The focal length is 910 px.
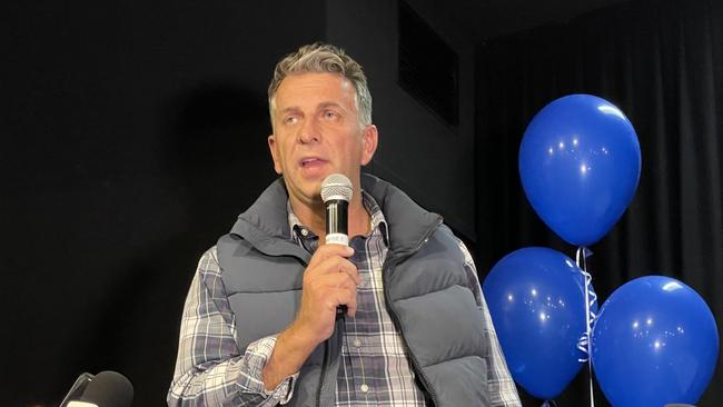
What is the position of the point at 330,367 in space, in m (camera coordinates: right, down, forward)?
(-0.05, 0.29, 1.62)

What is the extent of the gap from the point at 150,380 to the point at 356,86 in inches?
39.3

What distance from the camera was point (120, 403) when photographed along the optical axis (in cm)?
111

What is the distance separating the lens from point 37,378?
2.05 metres

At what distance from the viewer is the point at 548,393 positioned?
3.01 meters

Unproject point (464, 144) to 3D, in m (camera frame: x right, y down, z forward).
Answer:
(0.55, -0.32, 4.83)

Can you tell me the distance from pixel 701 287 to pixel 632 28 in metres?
1.35

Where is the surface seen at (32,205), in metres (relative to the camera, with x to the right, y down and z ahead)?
(-0.77, 0.00, 2.12)

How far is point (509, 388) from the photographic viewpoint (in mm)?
1852

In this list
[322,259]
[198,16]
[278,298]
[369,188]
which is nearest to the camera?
[322,259]

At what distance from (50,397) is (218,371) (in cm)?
67

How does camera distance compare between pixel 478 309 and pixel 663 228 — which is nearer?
pixel 478 309

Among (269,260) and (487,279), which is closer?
(269,260)

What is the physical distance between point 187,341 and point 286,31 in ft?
5.00

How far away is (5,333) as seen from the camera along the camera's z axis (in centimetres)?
202

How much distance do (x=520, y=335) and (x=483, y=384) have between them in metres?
1.29

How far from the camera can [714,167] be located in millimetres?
4102

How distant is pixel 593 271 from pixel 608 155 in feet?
5.29

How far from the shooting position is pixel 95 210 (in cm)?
227

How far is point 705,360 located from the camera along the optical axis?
2695 millimetres

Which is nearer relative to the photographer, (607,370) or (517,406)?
(517,406)

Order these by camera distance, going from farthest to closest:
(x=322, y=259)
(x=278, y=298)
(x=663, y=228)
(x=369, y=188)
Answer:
(x=663, y=228) > (x=369, y=188) > (x=278, y=298) > (x=322, y=259)

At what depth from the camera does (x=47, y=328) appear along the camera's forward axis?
211 cm
